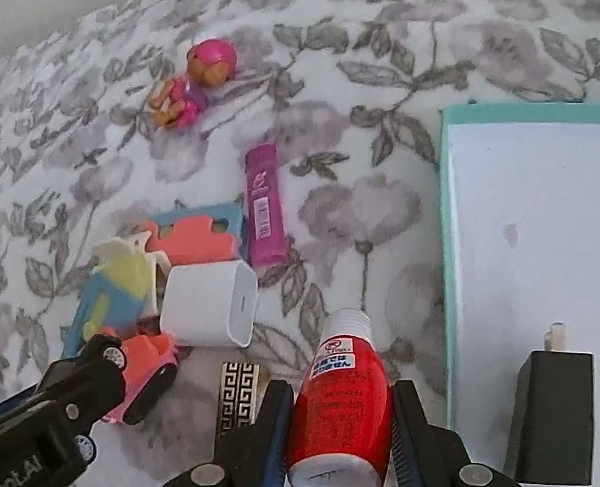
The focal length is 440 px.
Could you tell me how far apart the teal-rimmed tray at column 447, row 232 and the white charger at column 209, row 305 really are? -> 4.7 inches
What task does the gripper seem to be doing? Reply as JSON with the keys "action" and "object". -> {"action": "grasping", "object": "red bottle"}
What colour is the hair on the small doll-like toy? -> Bright pink
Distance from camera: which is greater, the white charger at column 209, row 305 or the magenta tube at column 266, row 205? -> the magenta tube
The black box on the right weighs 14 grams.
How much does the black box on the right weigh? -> The black box on the right weighs 14 grams.
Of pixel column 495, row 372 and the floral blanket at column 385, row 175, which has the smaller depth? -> pixel column 495, row 372
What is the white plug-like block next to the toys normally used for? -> It looks like a charger, which is normally used to power or charge electronic devices.
